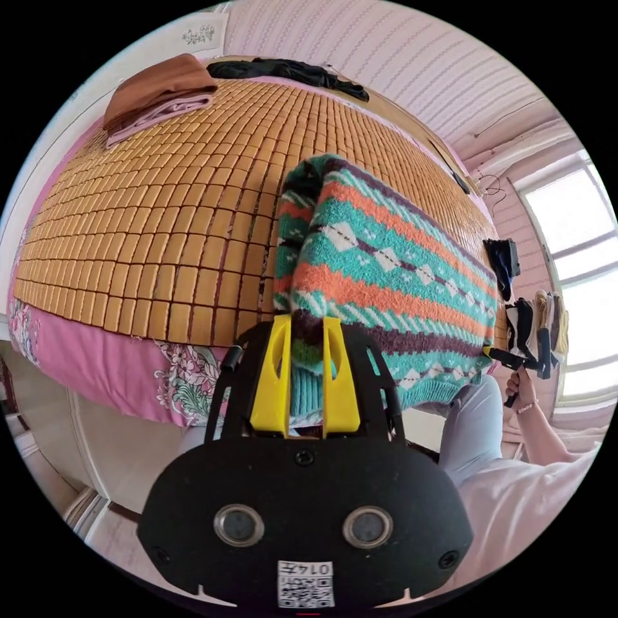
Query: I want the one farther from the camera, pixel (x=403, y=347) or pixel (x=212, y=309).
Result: Pixel (x=403, y=347)
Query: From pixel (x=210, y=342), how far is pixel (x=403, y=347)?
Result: 8.3 inches
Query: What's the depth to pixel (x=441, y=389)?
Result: 9.5 inches
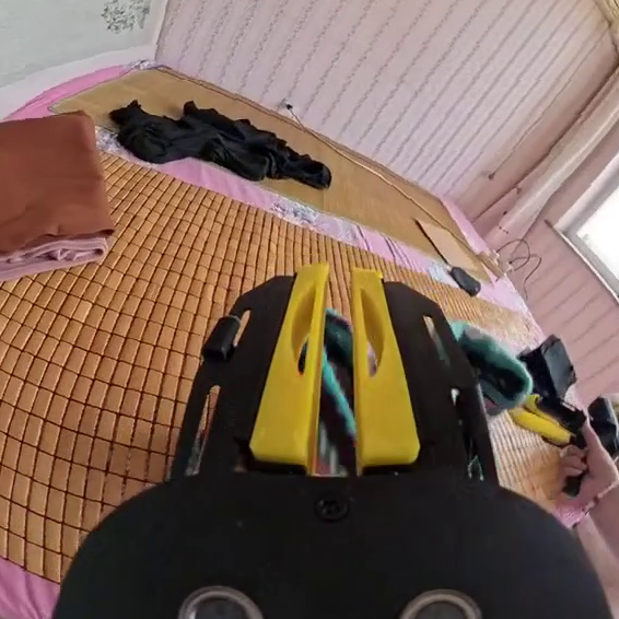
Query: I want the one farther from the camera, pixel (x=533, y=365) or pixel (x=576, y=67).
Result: Pixel (x=576, y=67)
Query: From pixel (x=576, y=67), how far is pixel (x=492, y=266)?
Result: 59.8 inches
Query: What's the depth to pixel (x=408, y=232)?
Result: 45.7 inches
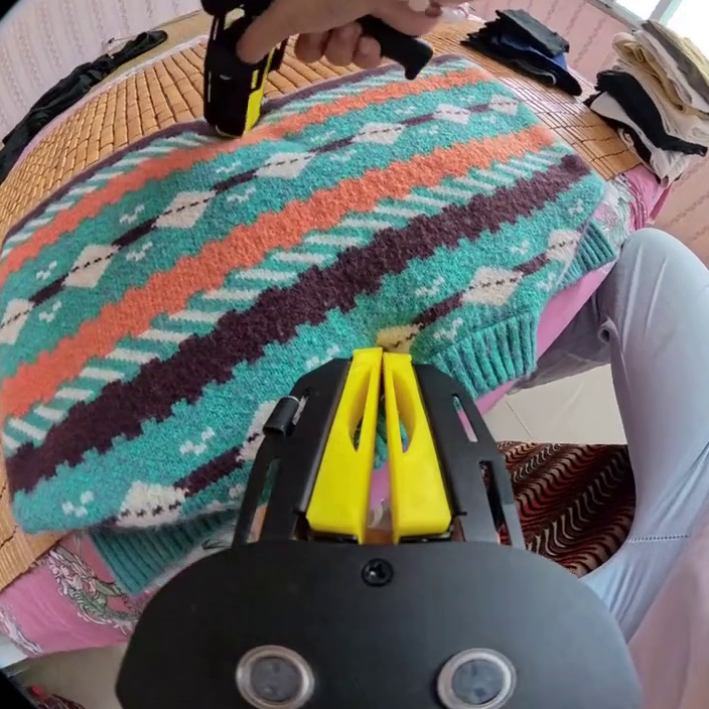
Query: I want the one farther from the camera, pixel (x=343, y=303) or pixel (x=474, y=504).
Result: Pixel (x=343, y=303)
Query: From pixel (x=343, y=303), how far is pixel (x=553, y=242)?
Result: 6.5 inches
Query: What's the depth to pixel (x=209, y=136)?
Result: 6.6 inches
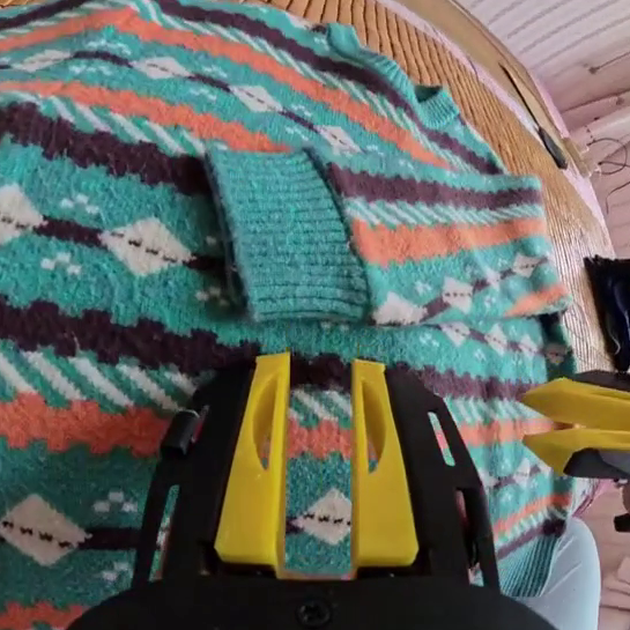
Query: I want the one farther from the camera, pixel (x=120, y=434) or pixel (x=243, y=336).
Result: Pixel (x=243, y=336)
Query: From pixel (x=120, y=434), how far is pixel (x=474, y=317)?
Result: 9.6 inches
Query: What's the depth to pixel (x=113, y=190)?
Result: 5.4 inches
